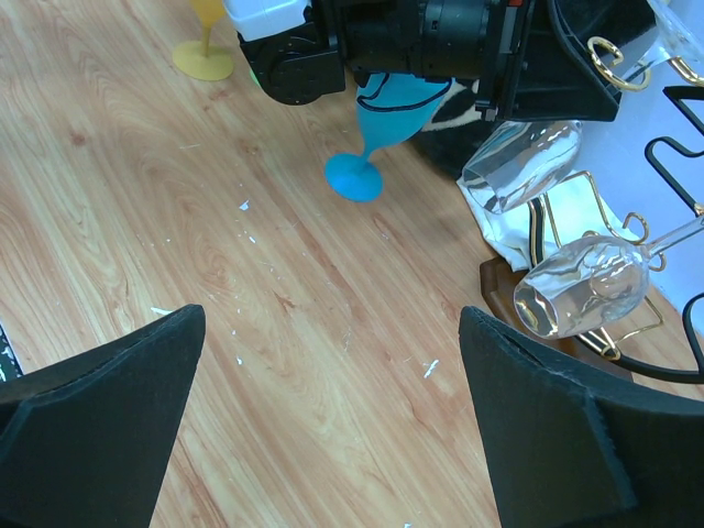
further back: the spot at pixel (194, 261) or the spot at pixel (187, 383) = The spot at pixel (194, 261)
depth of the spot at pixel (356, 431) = 0.37 meters
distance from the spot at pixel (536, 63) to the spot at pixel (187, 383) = 0.31 meters
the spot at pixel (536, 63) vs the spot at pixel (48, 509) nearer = The spot at pixel (48, 509)
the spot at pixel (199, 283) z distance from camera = 0.39 meters
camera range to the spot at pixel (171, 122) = 0.47 meters
